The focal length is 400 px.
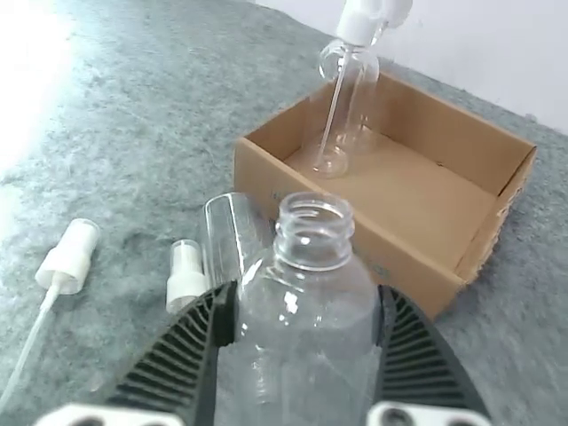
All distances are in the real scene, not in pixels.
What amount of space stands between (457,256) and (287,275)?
7.47 inches

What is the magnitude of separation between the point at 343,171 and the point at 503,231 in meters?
0.122

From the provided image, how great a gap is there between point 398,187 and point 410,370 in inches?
8.74

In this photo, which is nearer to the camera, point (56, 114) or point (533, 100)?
point (56, 114)

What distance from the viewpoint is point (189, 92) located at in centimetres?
34.1

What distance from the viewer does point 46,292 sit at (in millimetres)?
219

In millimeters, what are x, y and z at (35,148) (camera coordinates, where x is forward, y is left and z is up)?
(279, 179, 45)

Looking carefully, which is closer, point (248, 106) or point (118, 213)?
point (118, 213)

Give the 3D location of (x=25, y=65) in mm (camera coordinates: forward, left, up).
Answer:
(337, 225, 125)

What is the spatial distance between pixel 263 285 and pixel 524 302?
213 millimetres

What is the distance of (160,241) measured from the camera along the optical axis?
24.6cm

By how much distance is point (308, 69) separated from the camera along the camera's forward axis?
0.389m

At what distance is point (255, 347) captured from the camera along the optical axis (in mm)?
117

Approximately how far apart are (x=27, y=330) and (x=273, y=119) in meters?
0.187

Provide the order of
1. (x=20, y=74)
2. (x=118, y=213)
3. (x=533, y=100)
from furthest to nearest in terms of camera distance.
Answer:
1. (x=533, y=100)
2. (x=20, y=74)
3. (x=118, y=213)

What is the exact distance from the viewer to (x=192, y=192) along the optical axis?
0.273 meters

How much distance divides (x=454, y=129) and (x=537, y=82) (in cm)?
17.3

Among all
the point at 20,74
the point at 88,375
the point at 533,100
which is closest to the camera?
the point at 88,375

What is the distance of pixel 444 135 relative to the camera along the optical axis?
31.5 cm

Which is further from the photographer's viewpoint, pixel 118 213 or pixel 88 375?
pixel 118 213

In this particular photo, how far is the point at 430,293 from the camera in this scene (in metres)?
0.217

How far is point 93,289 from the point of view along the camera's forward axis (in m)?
0.223

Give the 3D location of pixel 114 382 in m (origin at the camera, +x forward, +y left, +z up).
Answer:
(0.084, 0.037, -0.035)
